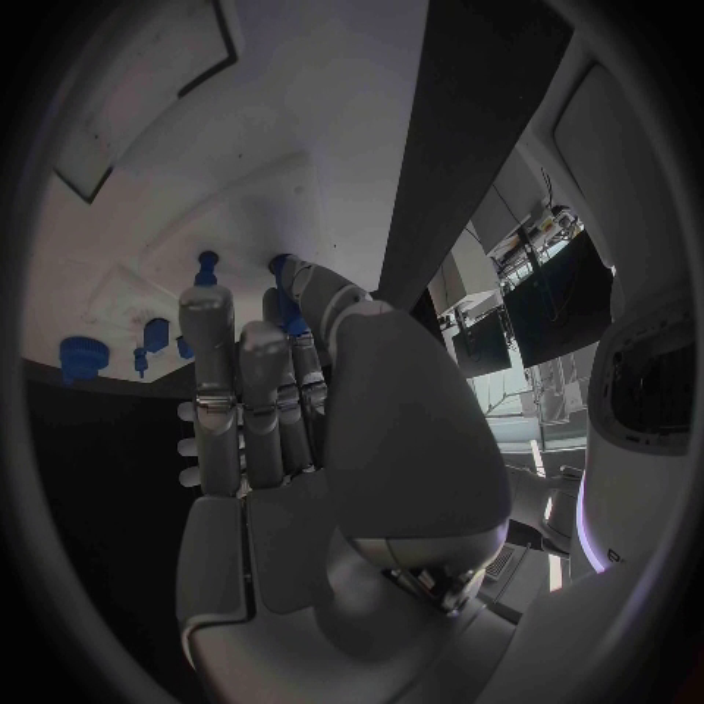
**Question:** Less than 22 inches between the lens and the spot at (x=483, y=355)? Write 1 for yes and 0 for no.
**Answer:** 0

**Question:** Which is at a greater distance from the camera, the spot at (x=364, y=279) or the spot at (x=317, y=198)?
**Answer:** the spot at (x=364, y=279)

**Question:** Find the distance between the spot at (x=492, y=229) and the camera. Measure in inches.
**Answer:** around 28 inches

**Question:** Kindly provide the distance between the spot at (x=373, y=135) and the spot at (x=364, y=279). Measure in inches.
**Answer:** around 5 inches

